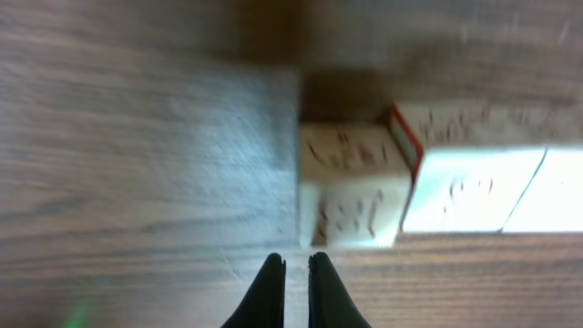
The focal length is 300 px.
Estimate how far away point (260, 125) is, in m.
0.101
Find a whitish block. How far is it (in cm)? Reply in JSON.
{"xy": [355, 183], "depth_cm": 7.4}
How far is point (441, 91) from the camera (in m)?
0.094
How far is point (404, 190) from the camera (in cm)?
7.7
